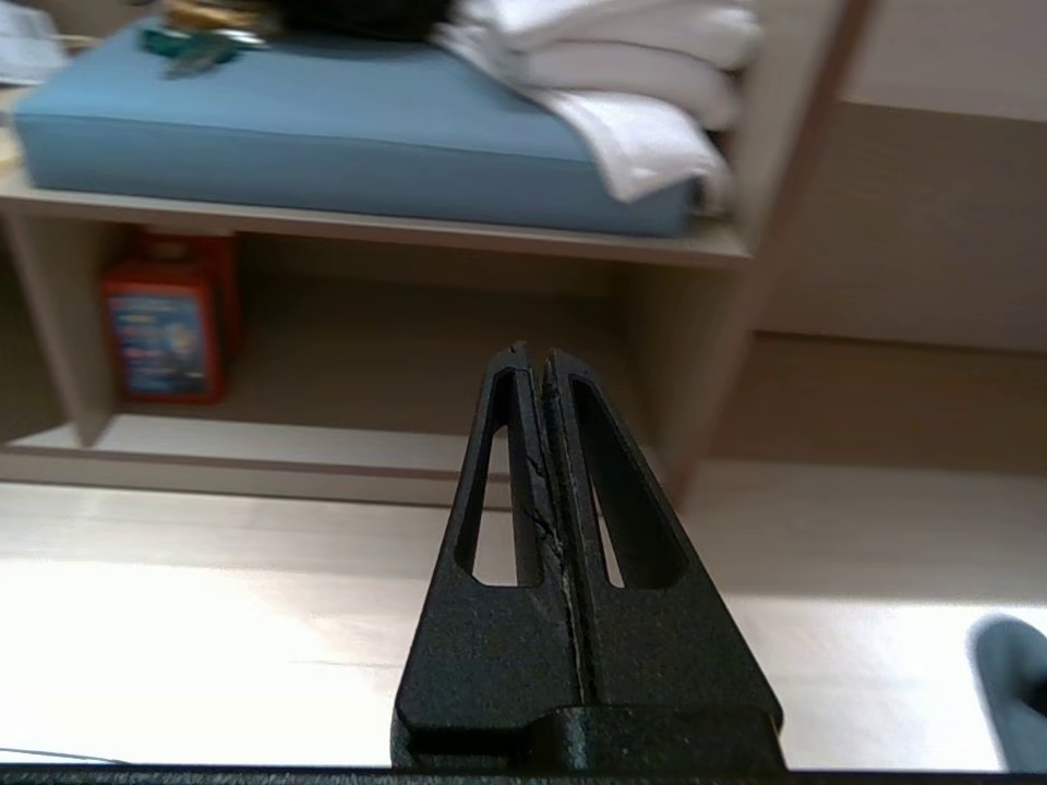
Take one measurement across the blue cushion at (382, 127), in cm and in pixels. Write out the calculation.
Actual size ≈ 56.7 cm
Opposite edges: (24, 99), (583, 143)
Size in pixels = √((583 − 24)² + (143 − 99)²) = 561 px
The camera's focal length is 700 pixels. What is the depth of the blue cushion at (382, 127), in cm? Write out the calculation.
Distance = focal length × actual size ÷ size in pixels = 700 × 56.7 ÷ 561 = 70.7 cm
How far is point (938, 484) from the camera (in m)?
1.139
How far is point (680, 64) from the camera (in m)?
0.780
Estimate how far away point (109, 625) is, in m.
0.807
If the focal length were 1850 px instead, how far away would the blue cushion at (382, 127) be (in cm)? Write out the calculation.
Distance = focal length × actual size ÷ size in pixels = 1850 × 56.7 ÷ 561 = 187.0 cm
